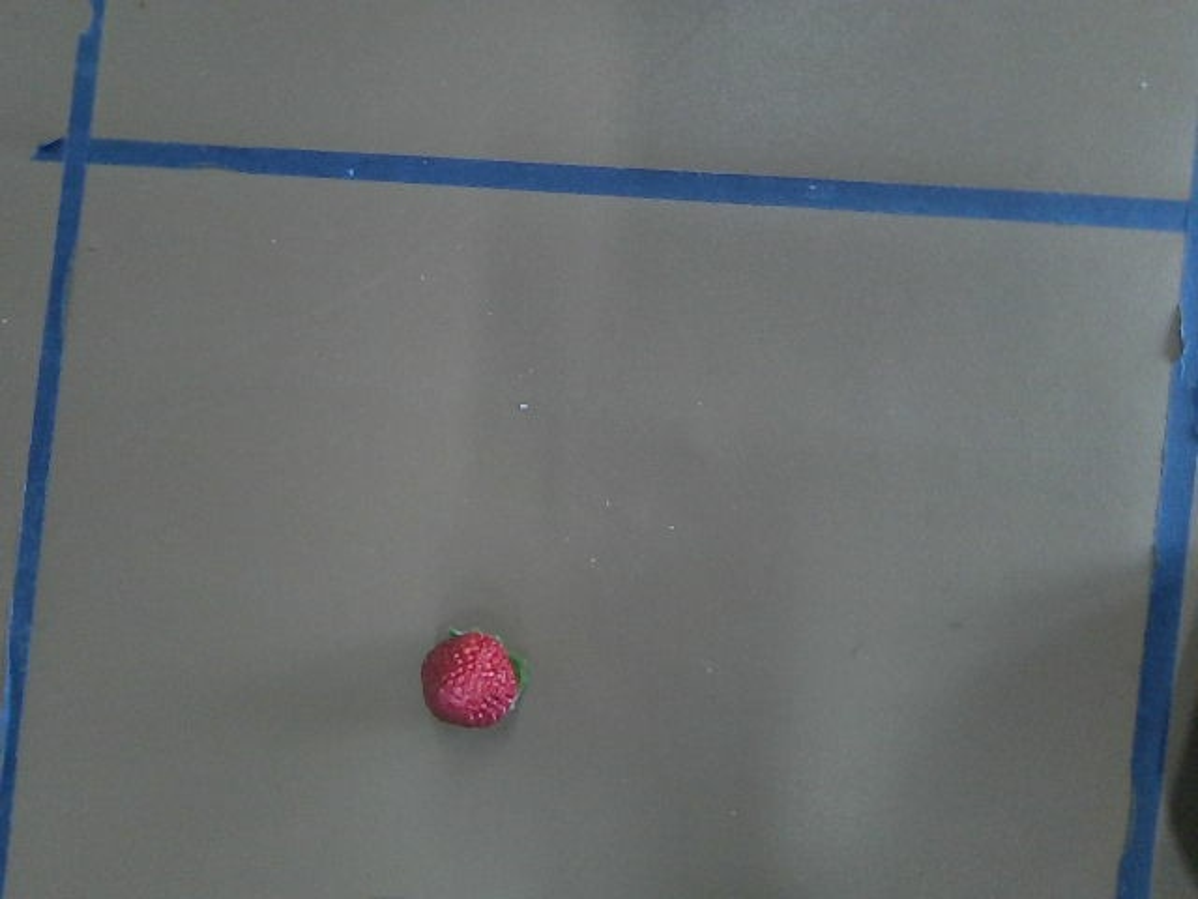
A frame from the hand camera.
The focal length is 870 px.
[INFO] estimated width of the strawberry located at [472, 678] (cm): 3.5
